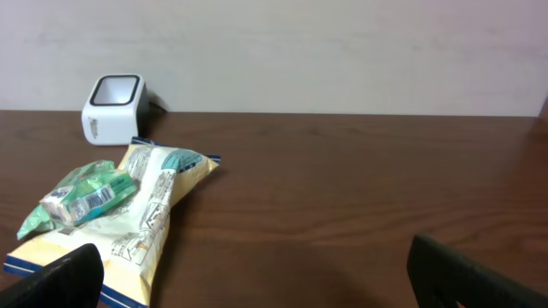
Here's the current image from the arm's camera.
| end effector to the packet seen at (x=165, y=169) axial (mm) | 220 |
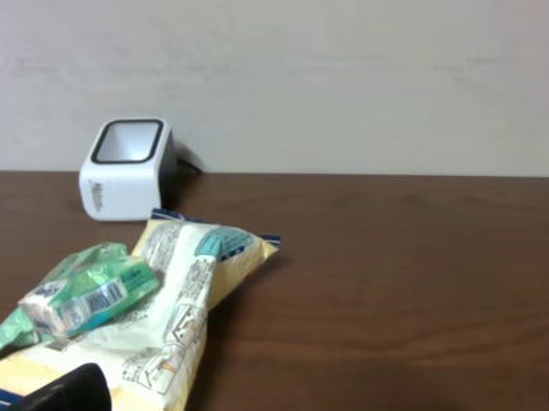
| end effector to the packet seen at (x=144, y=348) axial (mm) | 145 |
